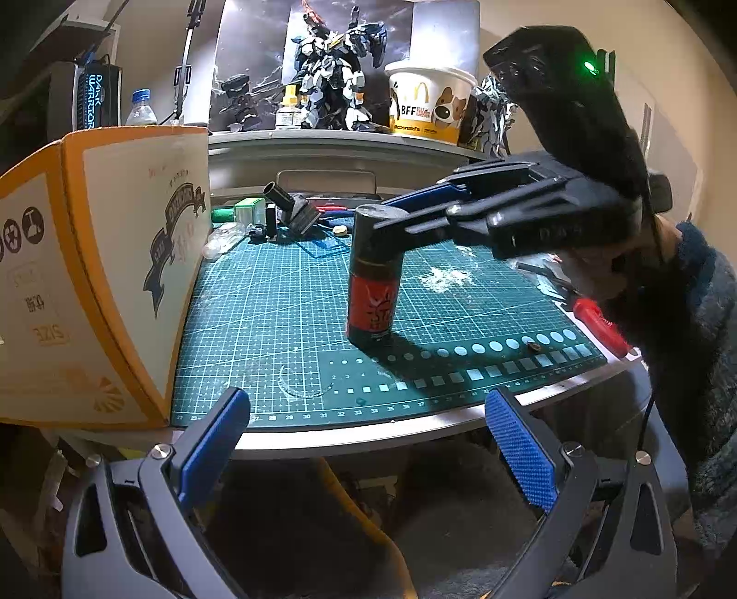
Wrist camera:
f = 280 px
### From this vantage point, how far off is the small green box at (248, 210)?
34.0 centimeters

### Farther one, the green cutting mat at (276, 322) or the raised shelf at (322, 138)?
the raised shelf

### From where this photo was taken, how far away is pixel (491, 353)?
21.2 centimeters

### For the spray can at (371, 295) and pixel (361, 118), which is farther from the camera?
pixel (361, 118)

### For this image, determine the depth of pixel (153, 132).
11.5 centimeters

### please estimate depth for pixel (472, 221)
11.6 centimeters

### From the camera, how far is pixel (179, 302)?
19.2 centimeters

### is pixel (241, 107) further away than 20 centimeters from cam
yes

